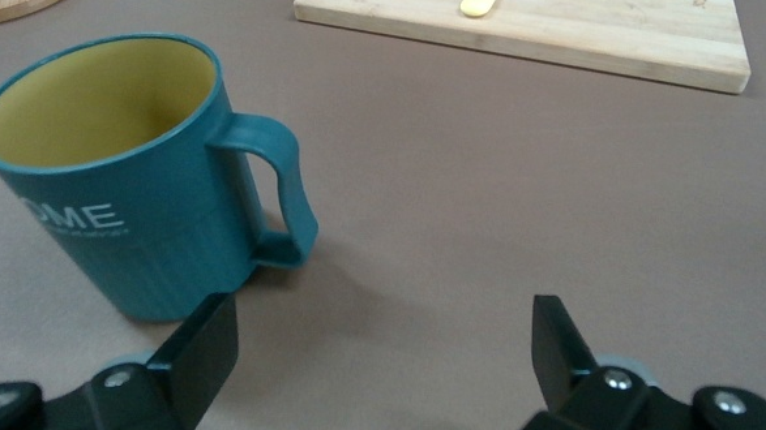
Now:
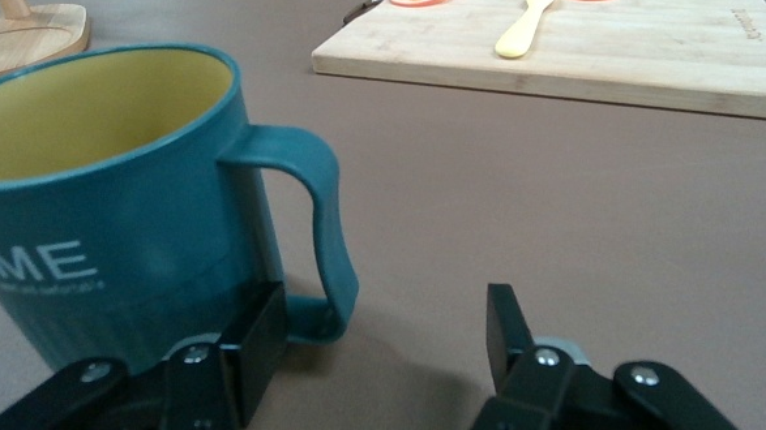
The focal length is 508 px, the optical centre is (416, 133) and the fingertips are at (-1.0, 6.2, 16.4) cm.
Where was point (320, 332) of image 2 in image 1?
[287, 259]
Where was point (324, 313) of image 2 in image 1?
[290, 246]
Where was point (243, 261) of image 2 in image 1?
[228, 210]
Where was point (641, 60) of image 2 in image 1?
[590, 24]
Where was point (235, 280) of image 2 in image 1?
[223, 223]
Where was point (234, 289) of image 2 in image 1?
[221, 231]
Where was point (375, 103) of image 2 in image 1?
[349, 55]
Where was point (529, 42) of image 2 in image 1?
[492, 0]
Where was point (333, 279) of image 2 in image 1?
[295, 225]
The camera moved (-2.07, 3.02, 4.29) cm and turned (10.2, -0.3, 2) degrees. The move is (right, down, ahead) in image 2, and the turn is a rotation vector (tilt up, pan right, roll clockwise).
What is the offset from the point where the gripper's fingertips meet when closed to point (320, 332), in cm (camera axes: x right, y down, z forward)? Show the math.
Match in image 1: (287, 259)
Lens distortion: small
Corrected for the turn = (287, 259) rotated by (-10.2, 0.3, -2) degrees = (288, 365)
Disparity in y = 365 − 332 = 33 px
Pixels from centre = 365 − 133 = 232 px
Depth = (focal length × move down − pixels from centre × move ahead) / disparity = (508 × 3.02 − 232 × 4.29) / 33 = (1534.16 − 995.28) / 33 = 538.88 / 33 = 16.3 cm
Right of the camera = (x − centre x) × depth / focal length = (320 − 416) × 16.3 / 508 = -3.1 cm
Down from the camera = (y − centre y) × depth / focal length = (332 − 133) × 16.3 / 508 = 6.4 cm
From the fingertips = (right, down, depth) − fingertips = (-3.1, 6.4, 16.3) − (-1.0, 6.2, 16.4) = (-2.1, 0.2, -0.1) cm
Between the fingers? maybe
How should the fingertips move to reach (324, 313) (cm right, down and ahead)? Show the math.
Match in image 1: (290, 246)
Lens distortion: small
Corrected for the turn = (290, 246) rotated by (-10.2, 0.3, -2) degrees = (291, 350)
Disparity in y = 350 − 313 = 37 px
Pixels from centre = 350 − 133 = 217 px
Depth = (focal length × move down − pixels from centre × move ahead) / disparity = (508 × 3.02 − 217 × 4.29) / 37 = (1534.16 − 930.93) / 37 = 603.23 / 37 = 16.3 cm
Right of the camera = (x − centre x) × depth / focal length = (324 − 416) × 16.3 / 508 = -3.0 cm
Down from the camera = (y − centre y) × depth / focal length = (313 − 133) × 16.3 / 508 = 5.8 cm
From the fingertips = (right, down, depth) − fingertips = (-3.0, 5.8, 16.3) − (-1.0, 6.2, 16.4) = (-2.0, -0.4, -0.1) cm
Between the fingers? yes
